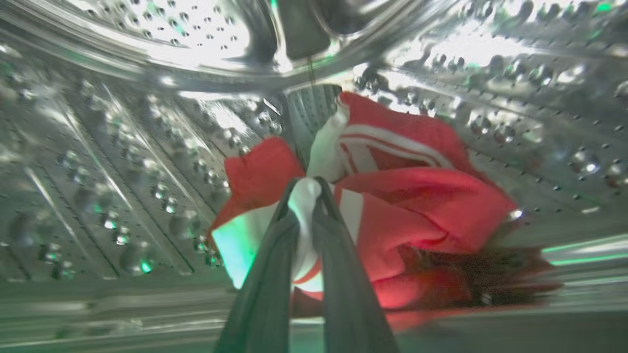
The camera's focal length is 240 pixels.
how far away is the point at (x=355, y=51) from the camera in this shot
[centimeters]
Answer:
28.2 centimeters
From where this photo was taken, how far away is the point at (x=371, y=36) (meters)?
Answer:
0.270 meters
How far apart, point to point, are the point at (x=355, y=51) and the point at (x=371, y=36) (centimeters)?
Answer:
2.3 centimeters
